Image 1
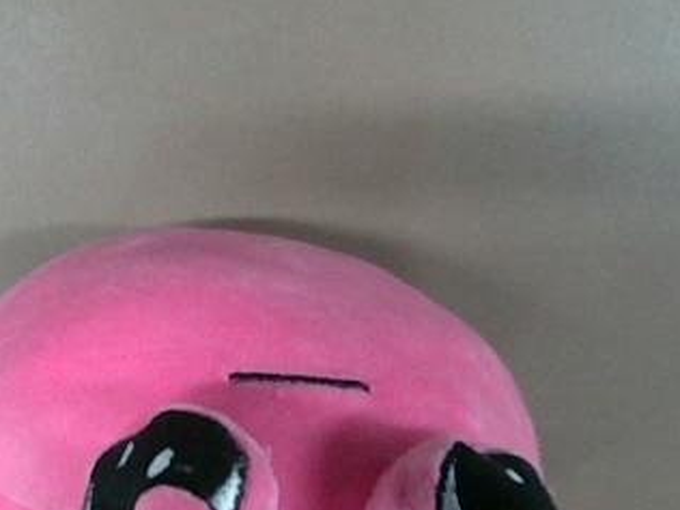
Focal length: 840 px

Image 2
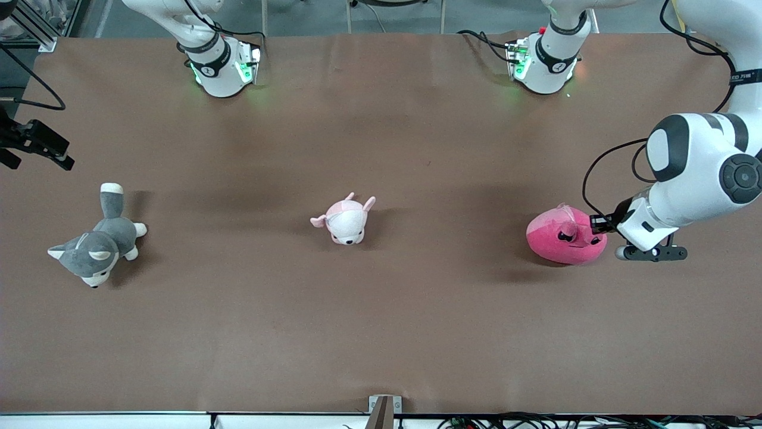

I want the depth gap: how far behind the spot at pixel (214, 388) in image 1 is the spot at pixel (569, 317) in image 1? Roughly 14.7 cm farther from the camera.
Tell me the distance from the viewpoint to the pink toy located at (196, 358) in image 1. I'd say 21.1 cm.
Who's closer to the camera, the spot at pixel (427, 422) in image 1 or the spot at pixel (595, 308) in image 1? Should be the spot at pixel (427, 422) in image 1.
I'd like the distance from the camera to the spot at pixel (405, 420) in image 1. Its depth is about 21.1 cm.
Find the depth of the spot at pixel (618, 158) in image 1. Roughly 34.4 cm from the viewpoint.
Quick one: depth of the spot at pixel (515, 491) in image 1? The camera is 17.3 cm from the spot at pixel (515, 491) in image 1.
